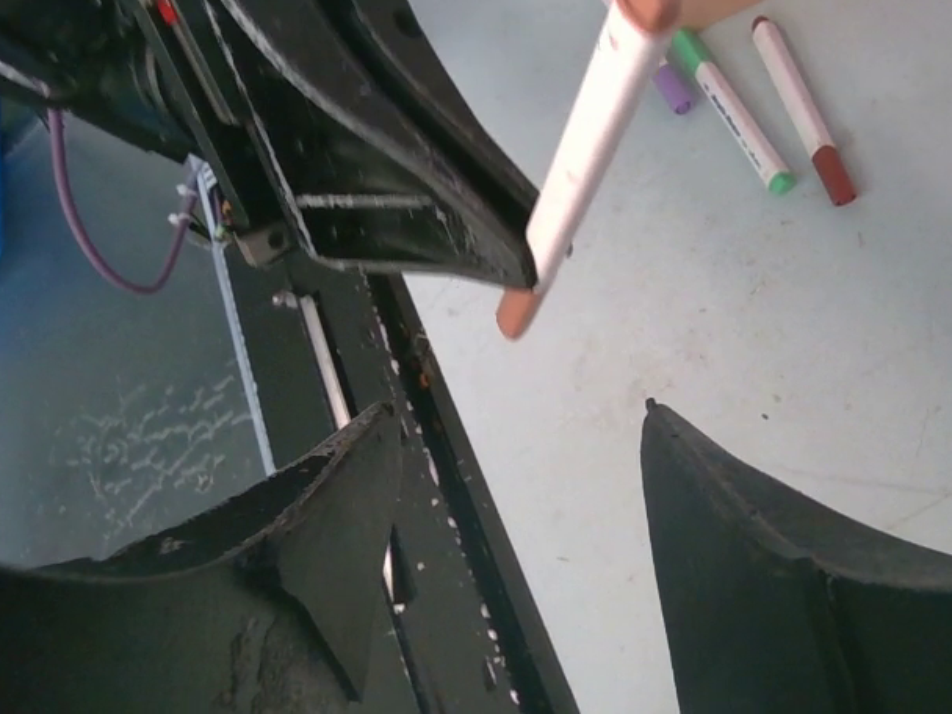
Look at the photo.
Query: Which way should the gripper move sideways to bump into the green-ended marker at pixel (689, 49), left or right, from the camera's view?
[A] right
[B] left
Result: [A] right
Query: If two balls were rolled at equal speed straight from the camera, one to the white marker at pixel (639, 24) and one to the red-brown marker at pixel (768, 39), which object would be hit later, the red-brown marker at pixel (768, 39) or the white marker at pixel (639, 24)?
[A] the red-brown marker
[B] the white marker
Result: [A] the red-brown marker
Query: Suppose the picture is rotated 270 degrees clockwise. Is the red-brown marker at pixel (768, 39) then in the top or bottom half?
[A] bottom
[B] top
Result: [B] top
